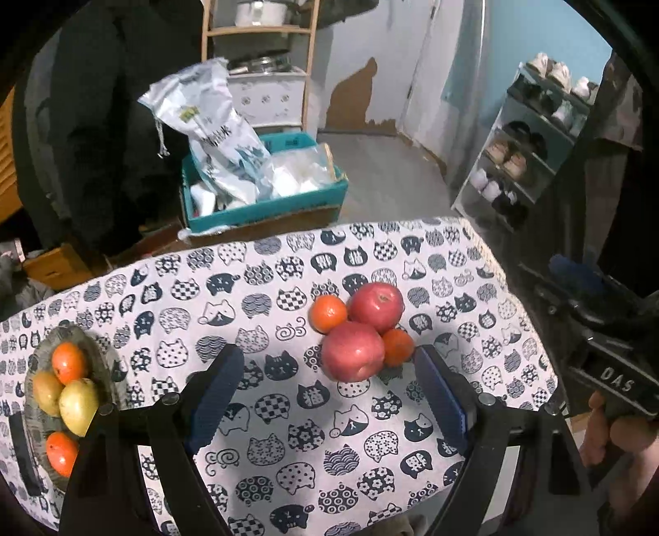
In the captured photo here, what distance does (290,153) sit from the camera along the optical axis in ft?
1.587

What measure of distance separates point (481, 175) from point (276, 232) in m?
1.000

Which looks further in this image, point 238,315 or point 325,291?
point 325,291

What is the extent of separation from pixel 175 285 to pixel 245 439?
8.62 inches

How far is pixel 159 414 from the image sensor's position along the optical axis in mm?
61

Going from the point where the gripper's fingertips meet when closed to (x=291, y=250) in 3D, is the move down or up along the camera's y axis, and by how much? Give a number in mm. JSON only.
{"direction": "up", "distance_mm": 76}

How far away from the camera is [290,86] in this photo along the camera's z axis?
1.754 ft

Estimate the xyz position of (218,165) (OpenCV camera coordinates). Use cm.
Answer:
(-23.1, -23.8, 45.9)

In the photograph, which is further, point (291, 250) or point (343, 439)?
point (291, 250)

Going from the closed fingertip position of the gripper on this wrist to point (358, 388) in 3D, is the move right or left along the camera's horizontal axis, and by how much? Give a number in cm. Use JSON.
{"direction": "right", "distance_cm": 3.8}

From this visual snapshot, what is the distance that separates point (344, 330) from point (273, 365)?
0.098 m

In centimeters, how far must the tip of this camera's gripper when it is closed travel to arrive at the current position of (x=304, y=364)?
18.6

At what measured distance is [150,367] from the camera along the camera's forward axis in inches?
9.15

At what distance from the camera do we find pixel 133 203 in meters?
0.485

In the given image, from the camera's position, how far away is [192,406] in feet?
0.222

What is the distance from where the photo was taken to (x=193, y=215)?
0.481 m

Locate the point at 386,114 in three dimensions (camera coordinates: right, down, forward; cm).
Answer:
(42.5, -117.4, 150.8)

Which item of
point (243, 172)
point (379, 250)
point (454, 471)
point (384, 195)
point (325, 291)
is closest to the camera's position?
point (454, 471)

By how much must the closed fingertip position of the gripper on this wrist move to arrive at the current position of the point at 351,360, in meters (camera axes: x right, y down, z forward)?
(0.025, 0.050, 0.120)

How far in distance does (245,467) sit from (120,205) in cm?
63.1

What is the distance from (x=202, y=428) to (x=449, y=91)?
6.096 ft

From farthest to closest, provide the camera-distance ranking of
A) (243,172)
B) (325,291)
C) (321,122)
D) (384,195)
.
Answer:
(321,122) → (384,195) → (243,172) → (325,291)

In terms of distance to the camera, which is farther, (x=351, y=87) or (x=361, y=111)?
(x=361, y=111)

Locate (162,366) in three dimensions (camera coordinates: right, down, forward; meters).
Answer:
(-0.195, 0.104, 0.238)

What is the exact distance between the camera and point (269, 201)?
1.531 feet

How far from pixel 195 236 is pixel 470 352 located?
53.4 cm

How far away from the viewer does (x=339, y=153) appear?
1.347 metres
